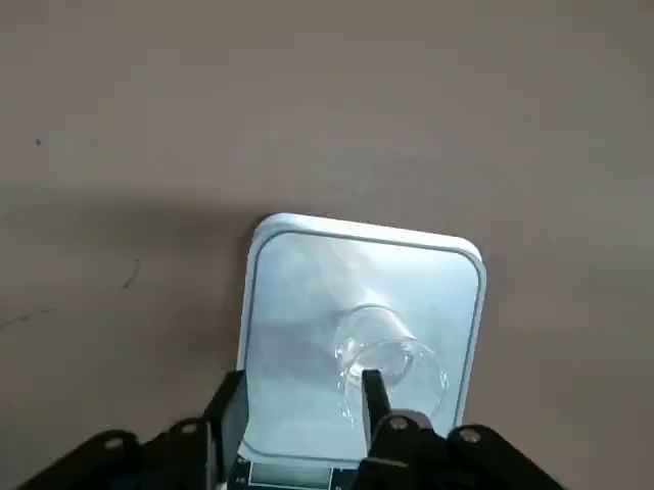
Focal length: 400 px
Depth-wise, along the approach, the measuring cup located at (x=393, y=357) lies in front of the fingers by 2.0 inches.
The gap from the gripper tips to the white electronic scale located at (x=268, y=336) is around 3.1 inches.
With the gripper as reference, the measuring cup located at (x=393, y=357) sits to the right.
